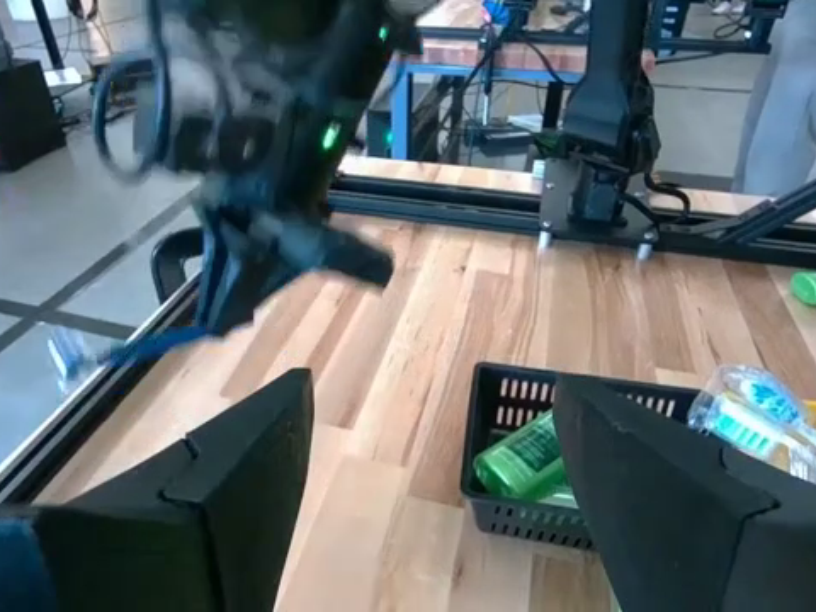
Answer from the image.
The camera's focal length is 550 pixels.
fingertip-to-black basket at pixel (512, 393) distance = 29.3 cm
